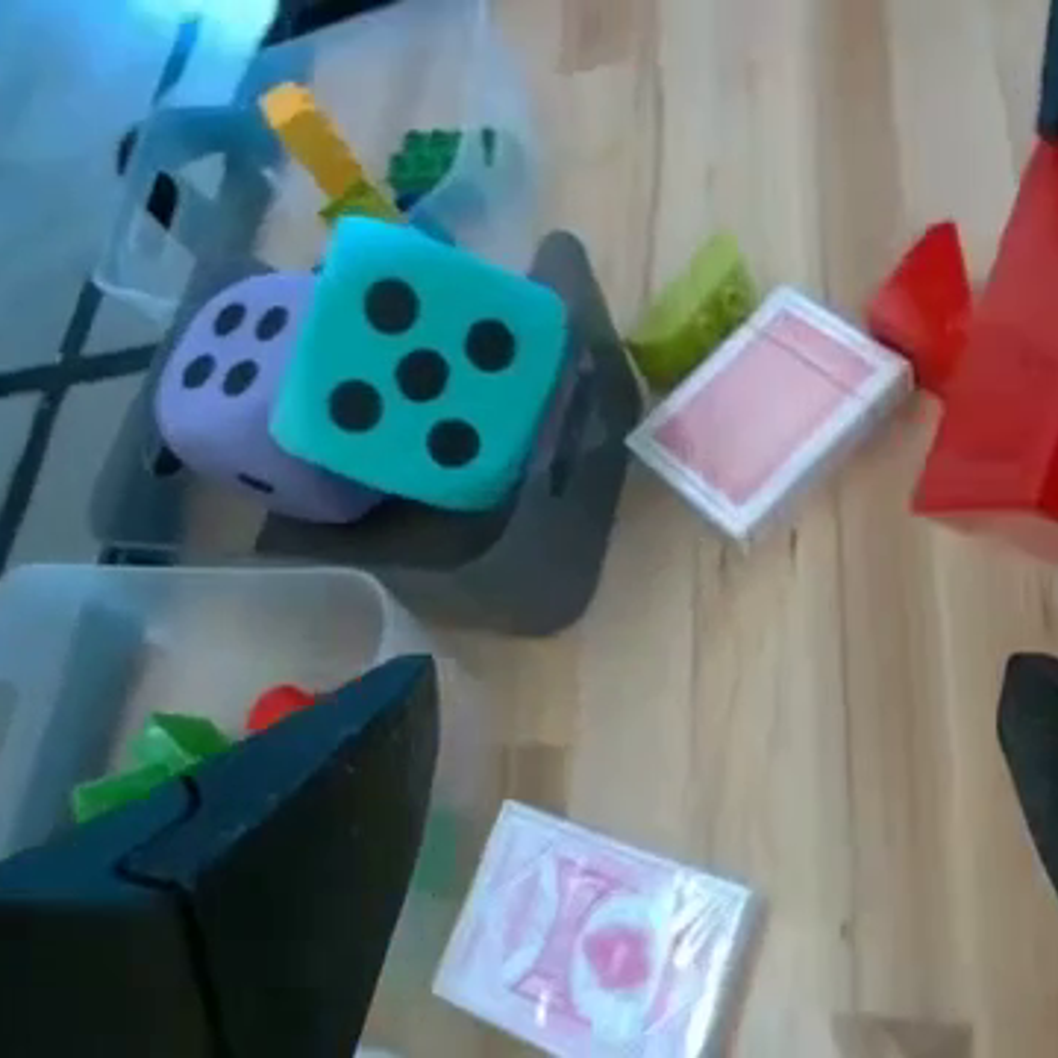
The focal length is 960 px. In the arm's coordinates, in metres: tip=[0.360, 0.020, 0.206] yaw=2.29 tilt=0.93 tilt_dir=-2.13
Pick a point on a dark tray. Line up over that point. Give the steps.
Dark tray: at (542, 559)
Where the gripper would land: (946, 940)
Offset right in the image: about -0.110 m
Offset up in the image: about 0.119 m
Image right, in the arm's axes = (cos(yaw), sin(yaw)) = (cos(2.29), sin(2.29)) = (-0.659, 0.752)
Image up, in the arm's axes = (-sin(yaw), cos(yaw)) = (-0.752, -0.659)
Move = offset right * image right + offset up * image up = -0.110 * (-0.659, 0.752) + 0.119 * (-0.752, -0.659) = (-0.017, -0.161) m
Goal = tip + move = (0.360, 0.020) + (-0.017, -0.161) = (0.343, -0.141) m
Length of the move = sqrt((-0.017)^2 + (-0.161)^2) = 0.162 m
Lined up before moving (within 0.02 m)? 0.162 >= 0.02, so no
